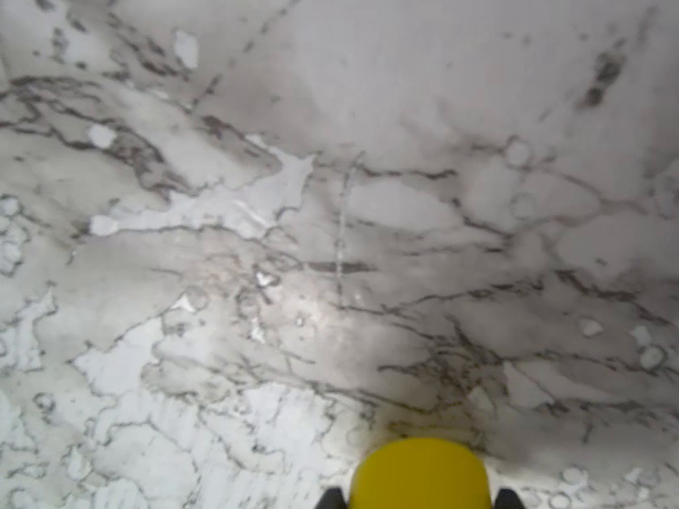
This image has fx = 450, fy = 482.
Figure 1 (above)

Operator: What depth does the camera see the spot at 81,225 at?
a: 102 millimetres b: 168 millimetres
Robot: a
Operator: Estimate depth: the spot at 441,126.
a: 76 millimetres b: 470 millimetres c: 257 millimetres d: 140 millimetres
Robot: a
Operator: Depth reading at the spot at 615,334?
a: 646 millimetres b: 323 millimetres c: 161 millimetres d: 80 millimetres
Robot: d
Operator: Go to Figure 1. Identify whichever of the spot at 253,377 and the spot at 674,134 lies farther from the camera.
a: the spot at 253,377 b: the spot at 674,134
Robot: a
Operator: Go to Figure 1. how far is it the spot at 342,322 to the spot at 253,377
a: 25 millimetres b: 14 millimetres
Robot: a
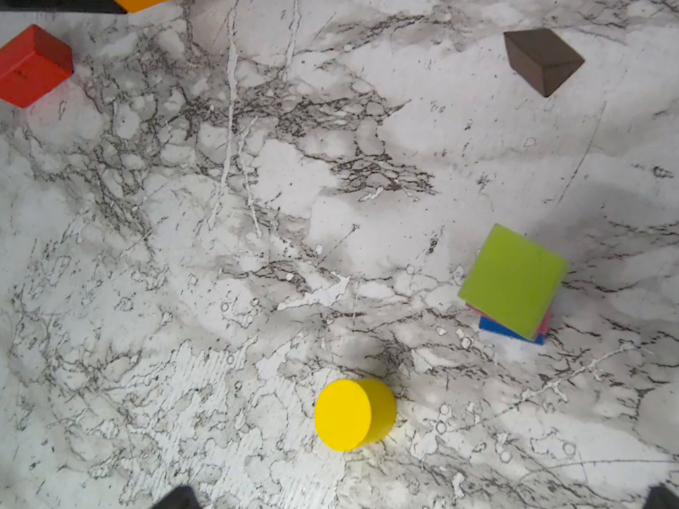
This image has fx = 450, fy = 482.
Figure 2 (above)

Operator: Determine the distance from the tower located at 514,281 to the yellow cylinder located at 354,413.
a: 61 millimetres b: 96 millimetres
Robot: b
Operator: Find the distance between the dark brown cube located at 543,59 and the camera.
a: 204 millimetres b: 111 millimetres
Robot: a
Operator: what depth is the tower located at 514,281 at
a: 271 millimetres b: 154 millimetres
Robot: b
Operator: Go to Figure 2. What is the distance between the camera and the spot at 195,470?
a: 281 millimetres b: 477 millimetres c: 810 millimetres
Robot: a
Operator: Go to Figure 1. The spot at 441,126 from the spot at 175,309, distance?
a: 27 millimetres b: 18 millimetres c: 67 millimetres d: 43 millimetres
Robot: c
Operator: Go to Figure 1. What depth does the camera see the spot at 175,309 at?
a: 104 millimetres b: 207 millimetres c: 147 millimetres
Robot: a
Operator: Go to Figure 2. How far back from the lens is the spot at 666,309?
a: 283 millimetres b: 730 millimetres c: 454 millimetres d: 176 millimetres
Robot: d
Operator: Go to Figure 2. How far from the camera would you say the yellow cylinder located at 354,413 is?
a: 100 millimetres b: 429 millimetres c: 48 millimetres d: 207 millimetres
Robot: d
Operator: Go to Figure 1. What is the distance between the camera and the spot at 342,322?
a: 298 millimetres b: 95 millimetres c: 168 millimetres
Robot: b
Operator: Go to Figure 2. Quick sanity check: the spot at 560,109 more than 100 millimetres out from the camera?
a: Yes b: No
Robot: a
